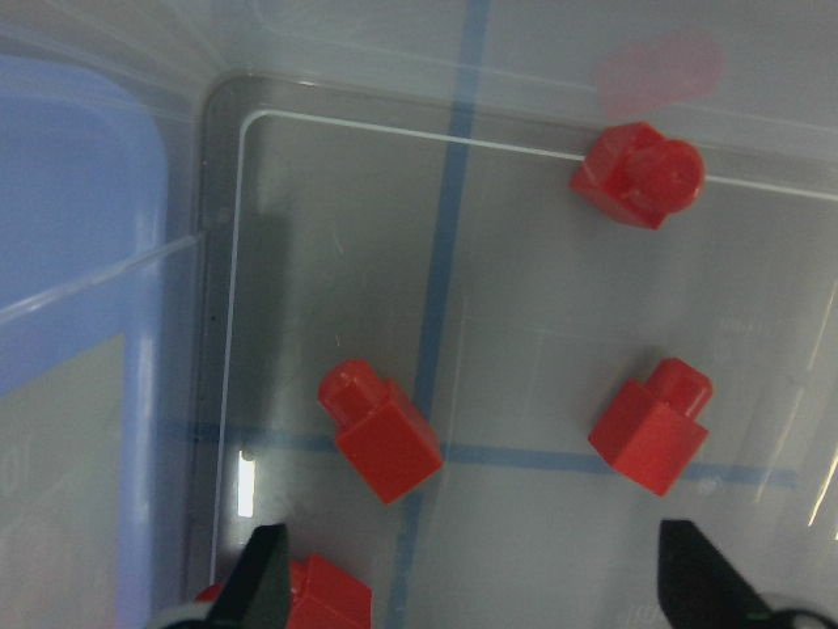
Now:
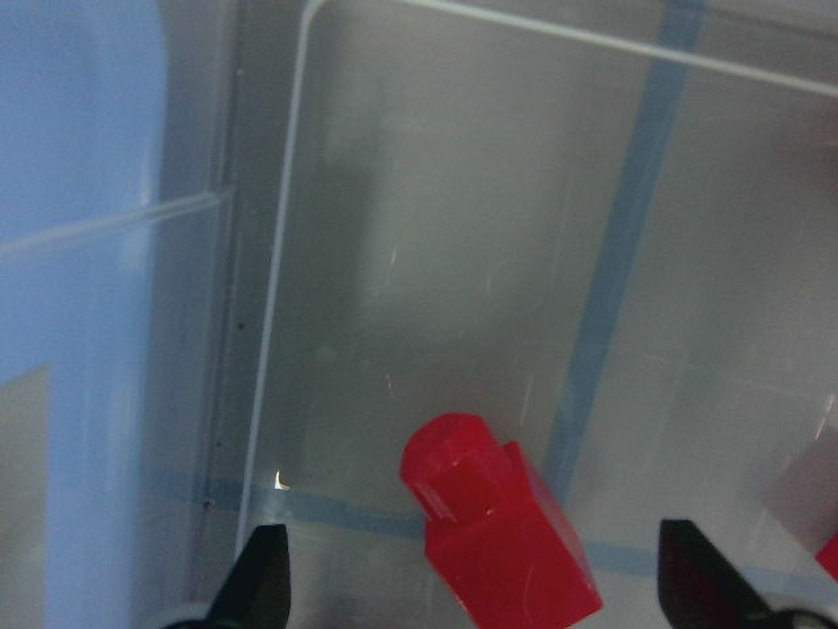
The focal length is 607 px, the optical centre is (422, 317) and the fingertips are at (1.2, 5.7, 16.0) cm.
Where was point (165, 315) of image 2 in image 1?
[165, 313]
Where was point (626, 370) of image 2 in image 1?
[458, 329]
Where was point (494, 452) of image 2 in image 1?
[372, 380]
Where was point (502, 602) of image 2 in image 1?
[381, 467]
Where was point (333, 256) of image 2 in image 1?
[268, 268]
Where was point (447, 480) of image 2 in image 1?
[342, 395]
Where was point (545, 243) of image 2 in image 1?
[396, 253]
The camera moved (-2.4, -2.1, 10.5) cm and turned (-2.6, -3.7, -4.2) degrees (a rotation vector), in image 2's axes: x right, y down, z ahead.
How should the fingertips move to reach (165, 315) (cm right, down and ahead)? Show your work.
Match in image 1: (165, 313)
Lens distortion: small
Corrected for the turn = (165, 313) rotated by (2.6, 3.7, 4.2) degrees = (212, 269)
Parallax in x = 212 − 165 = 47 px
Pixels from centre = 212 − 422 = -210 px
Depth = (focal length × move right − pixels from centre × move ahead) ÷ parallax = (607 × (-2.4) − (-210) × 10.5) ÷ 47 = (-1456.8 − (-2205)) ÷ 47 = 748.2 ÷ 47 = 15.9 cm
Right of the camera = (x − centre x) × depth ÷ focal length = (165 − 422) × 15.9 ÷ 607 = -6.7 cm
Down from the camera = (y − centre y) × depth ÷ focal length = (315 − 317) × 15.9 ÷ 607 = -0.1 cm
From the fingertips = (right, down, depth) − fingertips = (-6.7, -0.1, 15.9) − (1.2, 5.7, 16.0) = (-7.9, -5.8, -0.1) cm
Would the fingertips close on that exact spot? no
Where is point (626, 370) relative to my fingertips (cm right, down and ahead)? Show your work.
Match in image 1: (458, 329)
Lens distortion: small
Corrected for the turn = (458, 329) rotated by (2.6, 3.7, 4.2) degrees = (498, 306)
Parallax in x = 498 − 626 = -128 px
Pixels from centre = 498 − 422 = 76 px
Depth = (focal length × move right − pixels from centre × move ahead) ÷ parallax = (607 × (-2.4) − 76 × 10.5) ÷ (-128) = (-1456.8 − 798) ÷ (-128) = -2254.8 ÷ (-128) = 17.6 cm
Right of the camera = (x − centre x) × depth ÷ focal length = (626 − 422) × 17.6 ÷ 607 = 5.9 cm
Down from the camera = (y − centre y) × depth ÷ focal length = (370 − 317) × 17.6 ÷ 607 = 1.5 cm
From the fingertips = (right, down, depth) − fingertips = (5.9, 1.5, 17.6) − (1.2, 5.7, 16.0) = (4.7, -4.2, 1.6) cm
Would the fingertips close on that exact spot? no
